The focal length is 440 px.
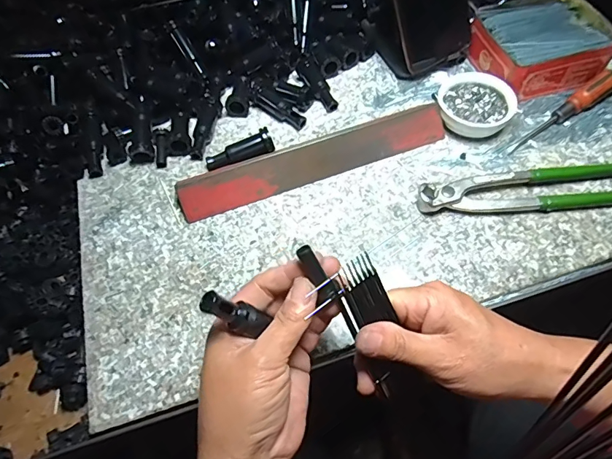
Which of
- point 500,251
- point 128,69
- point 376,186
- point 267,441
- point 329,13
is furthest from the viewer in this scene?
point 329,13

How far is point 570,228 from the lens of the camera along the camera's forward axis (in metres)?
0.374

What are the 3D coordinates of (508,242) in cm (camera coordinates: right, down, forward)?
(17.3, 1.1, 37.0)

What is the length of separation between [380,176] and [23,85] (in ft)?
1.221

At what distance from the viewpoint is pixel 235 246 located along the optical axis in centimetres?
38.2

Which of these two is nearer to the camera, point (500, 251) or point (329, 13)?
point (500, 251)

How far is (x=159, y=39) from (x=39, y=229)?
0.755 feet

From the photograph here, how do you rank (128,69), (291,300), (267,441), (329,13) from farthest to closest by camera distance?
(329,13)
(128,69)
(291,300)
(267,441)

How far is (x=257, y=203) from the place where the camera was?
40.4 centimetres

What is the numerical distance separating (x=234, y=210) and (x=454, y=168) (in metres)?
0.211

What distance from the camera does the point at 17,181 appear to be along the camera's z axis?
0.430 m

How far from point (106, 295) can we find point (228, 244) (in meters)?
0.107

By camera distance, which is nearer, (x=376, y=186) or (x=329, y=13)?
(x=376, y=186)

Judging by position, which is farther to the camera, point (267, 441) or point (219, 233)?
point (219, 233)

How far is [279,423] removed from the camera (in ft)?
0.796

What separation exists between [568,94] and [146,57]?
1.471ft

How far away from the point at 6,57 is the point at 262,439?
18.37 inches

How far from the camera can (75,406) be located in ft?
1.096

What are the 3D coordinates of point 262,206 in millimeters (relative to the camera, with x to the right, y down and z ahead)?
(-39, -21, 401)

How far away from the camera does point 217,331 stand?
26.6 centimetres

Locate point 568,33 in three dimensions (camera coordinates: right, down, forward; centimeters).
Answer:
(27.9, -20.8, 45.6)

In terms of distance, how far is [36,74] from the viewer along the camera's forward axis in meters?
0.456

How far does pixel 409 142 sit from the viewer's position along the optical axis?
42.6cm
